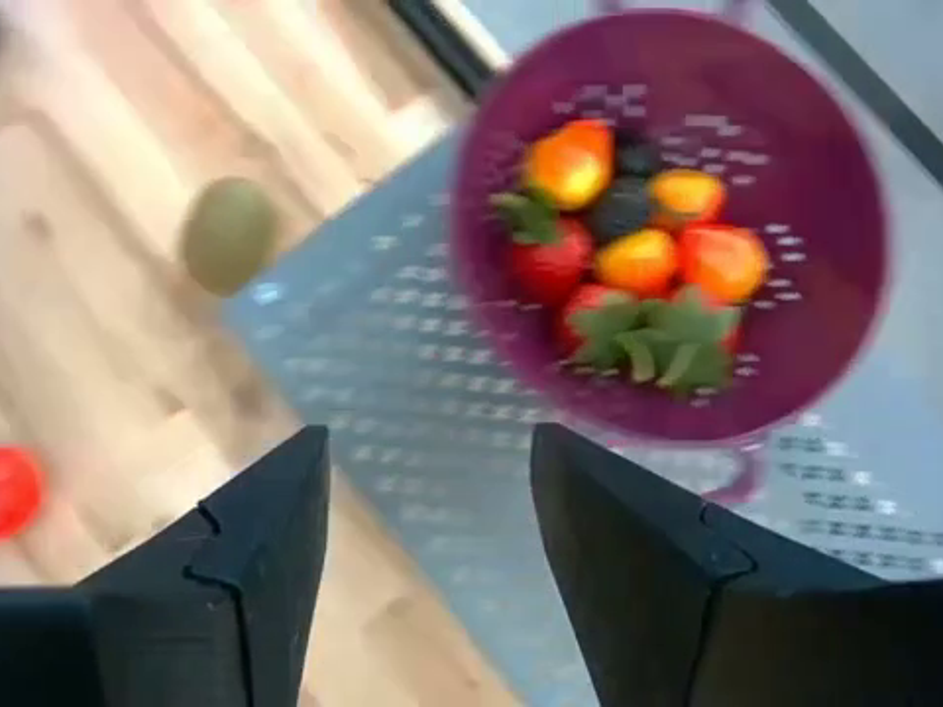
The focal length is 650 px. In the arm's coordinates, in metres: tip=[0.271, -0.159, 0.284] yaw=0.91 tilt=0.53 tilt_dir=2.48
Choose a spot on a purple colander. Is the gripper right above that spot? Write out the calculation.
Purple colander: at (665, 71)
Spot straight below the gripper: (408, 461)
Offset right in the picture ≈ 0.095 m
Offset up in the picture ≈ 0.143 m
Picture right, in the arm's axes = (cos(yaw), sin(yaw)) = (cos(0.91), sin(0.91)) = (0.614, 0.790)
Picture up, in the arm's axes = (-sin(yaw), cos(yaw)) = (-0.790, 0.614)
Move = offset right * picture right + offset up * picture up = 0.095 * (0.614, 0.790) + 0.143 * (-0.790, 0.614) = (-0.055, 0.163) m
Goal = tip + move = (0.271, -0.159) + (-0.055, 0.163) = (0.216, 0.004) m
Distance to move = sqrt((-0.055)^2 + 0.163^2) = 0.172 m
Lined up (within 0.02 m)? 0.172 >= 0.02, so no
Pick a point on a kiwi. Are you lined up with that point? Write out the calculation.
Kiwi: at (232, 222)
Spot straight below the gripper: (408, 461)
Offset right in the picture ≈ -0.097 m
Offset up in the picture ≈ 0.135 m
Picture right, in the arm's axes = (cos(yaw), sin(yaw)) = (cos(0.91), sin(0.91)) = (0.614, 0.790)
Picture up, in the arm's axes = (-sin(yaw), cos(yaw)) = (-0.790, 0.614)
Move = offset right * picture right + offset up * picture up = -0.097 * (0.614, 0.790) + 0.135 * (-0.790, 0.614) = (-0.166, 0.006) m
Goal = tip + move = (0.271, -0.159) + (-0.166, 0.006) = (0.105, -0.153) m
Distance to move = sqrt((-0.166)^2 + 0.006^2) = 0.166 m
Lined up (within 0.02 m)? 0.166 >= 0.02, so no
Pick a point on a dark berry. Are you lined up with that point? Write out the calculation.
Dark berry: at (619, 213)
Spot straight below the gripper: (408, 461)
Offset right in the picture ≈ 0.079 m
Offset up in the picture ≈ 0.093 m
Picture right, in the arm's axes = (cos(yaw), sin(yaw)) = (cos(0.91), sin(0.91)) = (0.614, 0.790)
Picture up, in the arm's axes = (-sin(yaw), cos(yaw)) = (-0.790, 0.614)
Move = offset right * picture right + offset up * picture up = 0.079 * (0.614, 0.790) + 0.093 * (-0.790, 0.614) = (-0.025, 0.120) m
Goal = tip + move = (0.271, -0.159) + (-0.025, 0.120) = (0.246, -0.039) m
Distance to move = sqrt((-0.025)^2 + 0.120^2) = 0.123 m
Lined up (within 0.02 m)? 0.123 >= 0.02, so no
